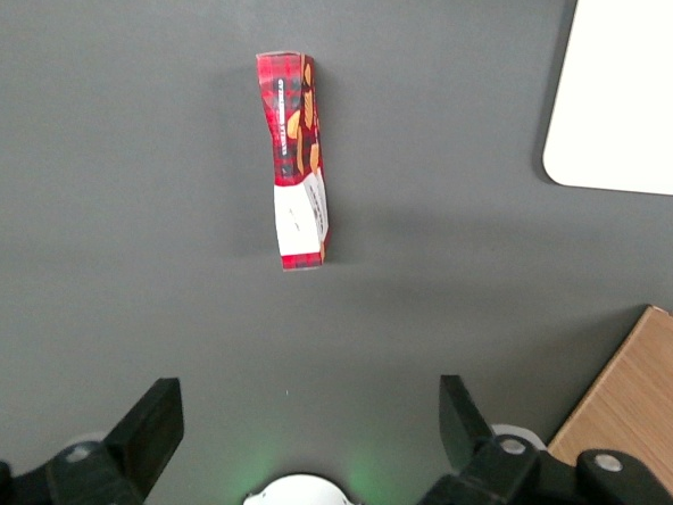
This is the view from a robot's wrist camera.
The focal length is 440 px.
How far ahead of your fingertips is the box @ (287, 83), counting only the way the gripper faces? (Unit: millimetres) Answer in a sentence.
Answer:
Only counting the approach direction, the box @ (287, 83) is forward of the fingertip plane by 282 mm.
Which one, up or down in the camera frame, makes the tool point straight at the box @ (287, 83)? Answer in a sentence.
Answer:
Going by the hand-eye camera, the hand must shift toward the box @ (287, 83) up.
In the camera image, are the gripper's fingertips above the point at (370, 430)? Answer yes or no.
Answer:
Yes.
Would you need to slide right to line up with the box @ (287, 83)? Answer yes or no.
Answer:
no
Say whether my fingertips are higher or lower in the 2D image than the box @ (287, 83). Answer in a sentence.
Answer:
In the 2D image, the fingertips appear lower than the box @ (287, 83).
